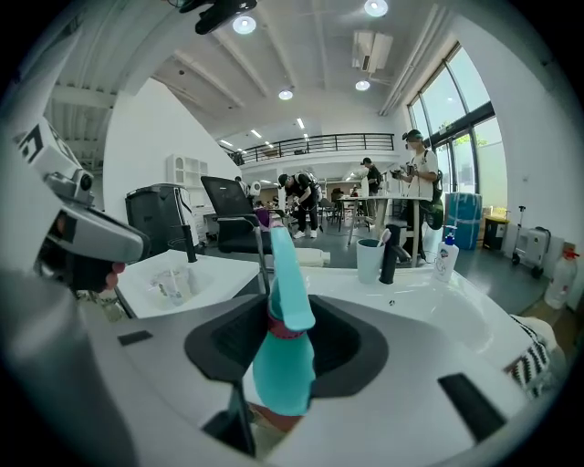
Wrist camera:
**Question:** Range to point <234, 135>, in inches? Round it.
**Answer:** 229 in

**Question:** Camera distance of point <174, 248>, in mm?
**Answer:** 1274 mm

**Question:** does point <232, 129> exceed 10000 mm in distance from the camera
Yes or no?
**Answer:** No

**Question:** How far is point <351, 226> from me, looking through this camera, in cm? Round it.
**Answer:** 201 cm

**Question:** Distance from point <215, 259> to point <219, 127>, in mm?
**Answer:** 7998 mm

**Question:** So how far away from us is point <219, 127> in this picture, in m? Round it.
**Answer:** 5.57 m

